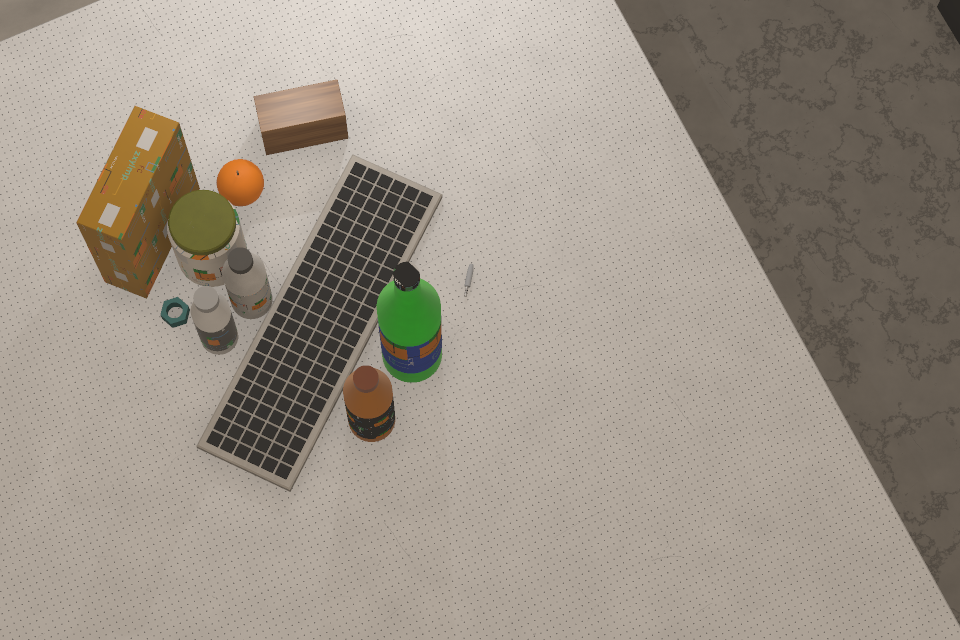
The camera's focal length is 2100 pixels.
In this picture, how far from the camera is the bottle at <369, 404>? 249 centimeters.
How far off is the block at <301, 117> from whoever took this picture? 268 centimeters.
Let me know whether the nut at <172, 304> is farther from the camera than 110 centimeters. Yes.
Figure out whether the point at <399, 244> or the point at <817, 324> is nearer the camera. The point at <399, 244>.
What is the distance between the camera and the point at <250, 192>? 268 centimeters.
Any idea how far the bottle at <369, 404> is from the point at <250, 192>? 36 centimeters.
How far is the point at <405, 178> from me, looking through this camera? 272 centimeters.
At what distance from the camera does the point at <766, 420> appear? 264 centimeters.
